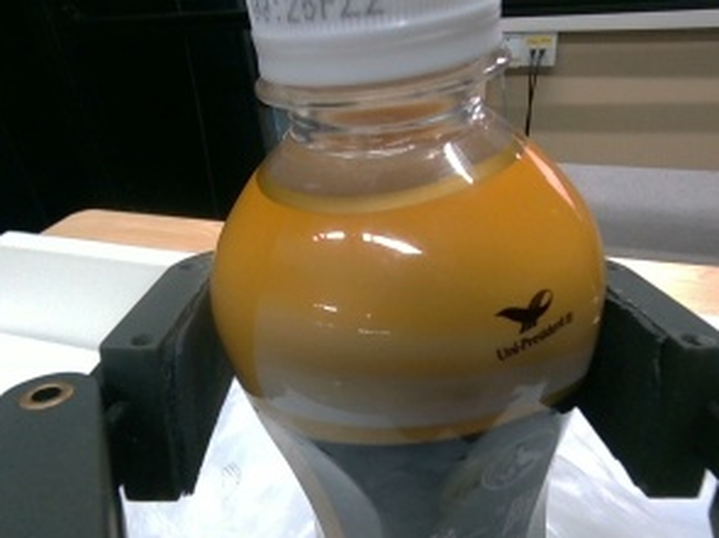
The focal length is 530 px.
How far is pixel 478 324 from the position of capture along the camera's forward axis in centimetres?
6.6

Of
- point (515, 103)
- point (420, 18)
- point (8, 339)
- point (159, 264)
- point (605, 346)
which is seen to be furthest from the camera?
point (515, 103)

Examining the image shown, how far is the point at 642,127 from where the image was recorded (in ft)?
4.387

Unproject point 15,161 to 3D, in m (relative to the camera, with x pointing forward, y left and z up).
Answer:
(1.285, 0.836, 0.261)

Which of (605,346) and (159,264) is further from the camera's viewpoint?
(159,264)

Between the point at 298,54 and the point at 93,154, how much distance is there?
5.096 ft

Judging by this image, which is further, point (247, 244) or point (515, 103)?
point (515, 103)

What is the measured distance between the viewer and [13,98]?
1.262 m

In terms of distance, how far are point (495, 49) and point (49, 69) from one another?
1555 mm

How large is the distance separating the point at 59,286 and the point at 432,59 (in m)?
0.391

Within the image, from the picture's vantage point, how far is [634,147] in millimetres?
1366

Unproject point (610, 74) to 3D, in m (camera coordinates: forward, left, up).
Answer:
(1.298, -0.621, 0.482)

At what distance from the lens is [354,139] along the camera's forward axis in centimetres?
7.1

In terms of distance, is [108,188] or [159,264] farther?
[108,188]

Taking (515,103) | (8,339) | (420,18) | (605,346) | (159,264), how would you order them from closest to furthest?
(420,18)
(605,346)
(159,264)
(8,339)
(515,103)

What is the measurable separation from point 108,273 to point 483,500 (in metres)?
0.334

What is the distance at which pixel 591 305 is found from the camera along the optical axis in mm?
75

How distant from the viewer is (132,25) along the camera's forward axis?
1.264 meters

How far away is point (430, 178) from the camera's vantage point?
69 millimetres

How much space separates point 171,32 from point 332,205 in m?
1.400

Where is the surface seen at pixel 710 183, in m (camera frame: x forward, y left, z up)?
(1.986, -1.334, 0.324)

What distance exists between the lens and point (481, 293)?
6.6cm

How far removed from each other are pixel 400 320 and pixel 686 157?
1.550 metres
